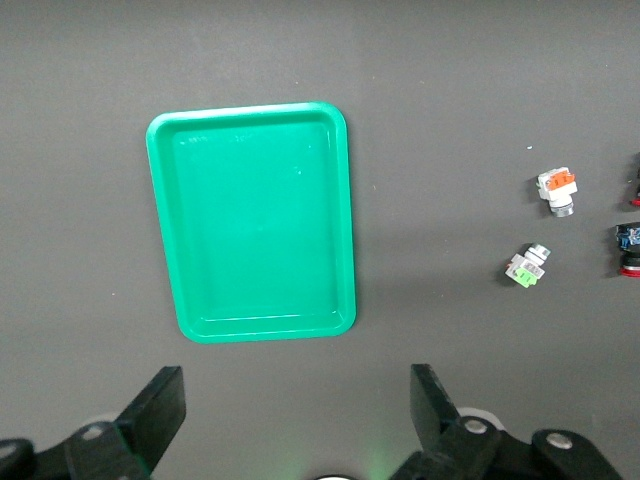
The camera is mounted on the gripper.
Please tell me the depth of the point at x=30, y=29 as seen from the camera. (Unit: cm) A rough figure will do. Roughly 50 centimeters.
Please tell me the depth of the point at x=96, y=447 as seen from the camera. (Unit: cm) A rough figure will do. Roughly 10 centimeters.
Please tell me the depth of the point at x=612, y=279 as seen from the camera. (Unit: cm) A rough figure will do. Roughly 59 centimeters.
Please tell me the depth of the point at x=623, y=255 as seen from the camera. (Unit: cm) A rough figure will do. Roughly 57 centimeters.
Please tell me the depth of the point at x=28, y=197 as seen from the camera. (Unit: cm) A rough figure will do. Roughly 55 centimeters.
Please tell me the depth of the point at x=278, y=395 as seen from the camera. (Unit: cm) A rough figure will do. Roughly 64 centimeters.
